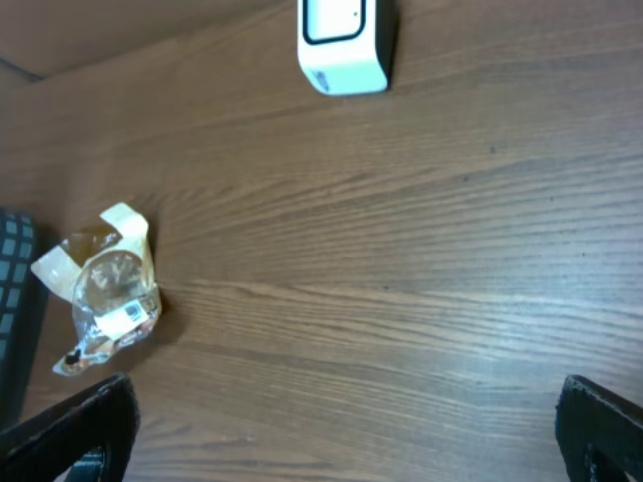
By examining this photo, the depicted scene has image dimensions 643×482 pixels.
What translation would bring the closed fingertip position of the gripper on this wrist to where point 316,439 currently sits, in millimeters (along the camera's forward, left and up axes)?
(322, 9, -156)

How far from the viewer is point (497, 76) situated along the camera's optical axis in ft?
1.306

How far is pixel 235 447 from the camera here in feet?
1.514

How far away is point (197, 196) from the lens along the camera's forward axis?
22.43 inches

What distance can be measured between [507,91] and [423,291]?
0.656 ft

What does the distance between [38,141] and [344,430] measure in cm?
76.5

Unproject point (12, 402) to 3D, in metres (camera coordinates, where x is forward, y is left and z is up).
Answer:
(0.644, 0.442, -0.232)

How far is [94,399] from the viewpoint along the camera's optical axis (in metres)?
0.083

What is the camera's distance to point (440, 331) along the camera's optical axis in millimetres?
378

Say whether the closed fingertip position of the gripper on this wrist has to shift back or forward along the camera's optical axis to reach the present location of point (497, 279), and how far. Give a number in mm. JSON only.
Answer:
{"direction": "forward", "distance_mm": 267}

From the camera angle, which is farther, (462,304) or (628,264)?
(462,304)

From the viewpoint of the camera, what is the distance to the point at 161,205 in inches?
23.67

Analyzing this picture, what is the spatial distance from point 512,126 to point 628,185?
0.351 feet

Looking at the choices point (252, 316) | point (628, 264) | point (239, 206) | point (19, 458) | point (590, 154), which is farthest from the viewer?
point (239, 206)

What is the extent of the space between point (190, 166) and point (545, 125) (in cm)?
43.0

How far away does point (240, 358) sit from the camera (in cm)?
48.2

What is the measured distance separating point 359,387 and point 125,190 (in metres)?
0.456

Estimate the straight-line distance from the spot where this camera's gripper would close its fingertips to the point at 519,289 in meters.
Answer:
0.302

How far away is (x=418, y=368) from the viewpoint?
0.381 metres

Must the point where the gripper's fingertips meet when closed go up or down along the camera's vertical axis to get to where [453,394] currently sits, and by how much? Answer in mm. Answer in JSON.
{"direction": "down", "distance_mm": 95}

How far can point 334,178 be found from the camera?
468 millimetres

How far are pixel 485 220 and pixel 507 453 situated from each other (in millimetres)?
190

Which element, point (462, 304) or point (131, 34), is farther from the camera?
point (131, 34)

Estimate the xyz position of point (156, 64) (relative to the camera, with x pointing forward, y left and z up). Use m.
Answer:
(0.679, 0.254, 0.272)

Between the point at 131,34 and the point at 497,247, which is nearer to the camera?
the point at 497,247

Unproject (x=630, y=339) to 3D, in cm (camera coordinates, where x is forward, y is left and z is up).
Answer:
(30.6, -22.7, -7.3)

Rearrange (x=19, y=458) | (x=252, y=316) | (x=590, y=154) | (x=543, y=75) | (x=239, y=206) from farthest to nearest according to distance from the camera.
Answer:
(x=239, y=206) > (x=252, y=316) > (x=543, y=75) > (x=590, y=154) > (x=19, y=458)
